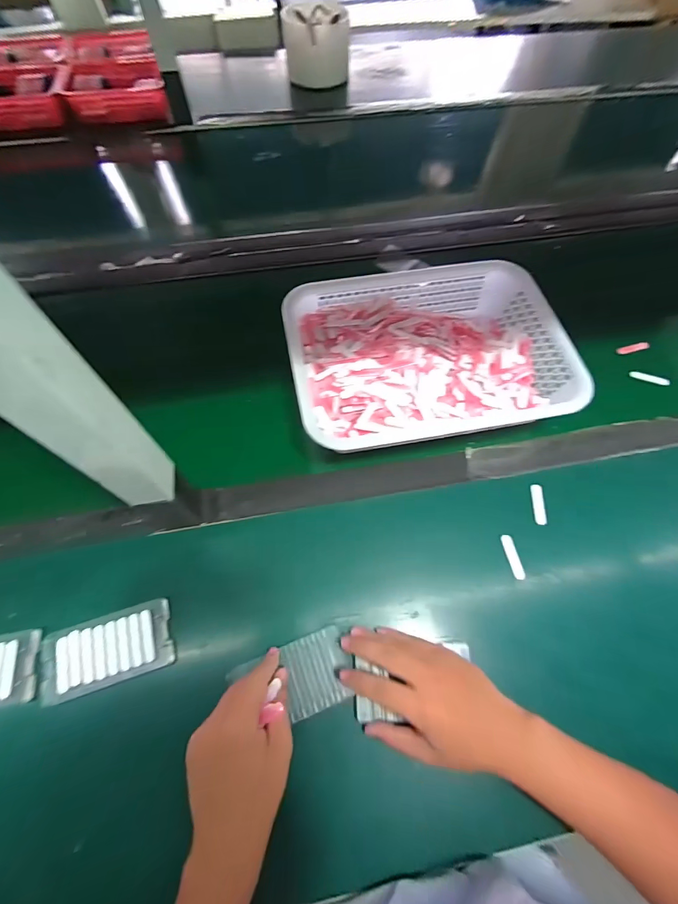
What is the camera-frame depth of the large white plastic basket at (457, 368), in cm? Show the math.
Edges: (291, 374), (565, 331)
Actual size across the view ~ 38.8 cm
Apparent size = sqrt((565 - 291)**2 + (374 - 331)**2) = 277 px
Focal length ~ 380 px
Depth = focal length * actual size / apparent size = 380 * 38.8 / 277 = 53.2 cm
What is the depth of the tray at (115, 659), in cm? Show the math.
Edges: (40, 673), (170, 630)
Actual size across the view ~ 14.4 cm
Apparent size = sqrt((170 - 40)**2 + (673 - 630)**2) = 137 px
Depth = focal length * actual size / apparent size = 380 * 14.4 / 137 = 39.9 cm
